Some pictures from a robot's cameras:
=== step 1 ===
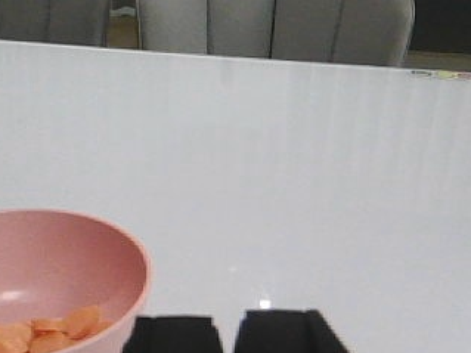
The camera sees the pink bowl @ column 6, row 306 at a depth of 0.4m.
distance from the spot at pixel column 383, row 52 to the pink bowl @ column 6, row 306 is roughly 1.0m
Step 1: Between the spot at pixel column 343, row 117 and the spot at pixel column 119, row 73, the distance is 0.3m.
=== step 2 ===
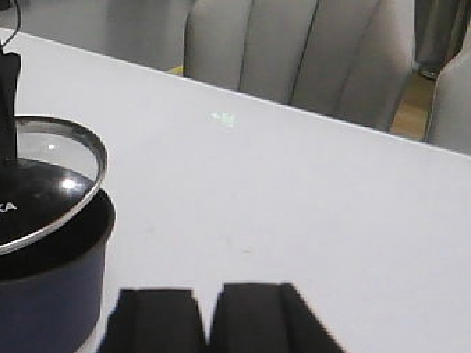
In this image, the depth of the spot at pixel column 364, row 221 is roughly 0.7m.
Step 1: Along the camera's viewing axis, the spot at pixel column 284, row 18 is 1.3m out.
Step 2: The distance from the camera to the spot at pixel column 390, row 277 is 0.6m.
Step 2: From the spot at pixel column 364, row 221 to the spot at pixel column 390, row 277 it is 0.1m.
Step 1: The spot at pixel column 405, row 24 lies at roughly 1.2m from the camera.
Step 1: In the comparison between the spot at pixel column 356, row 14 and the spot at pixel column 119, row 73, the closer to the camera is the spot at pixel column 119, row 73.
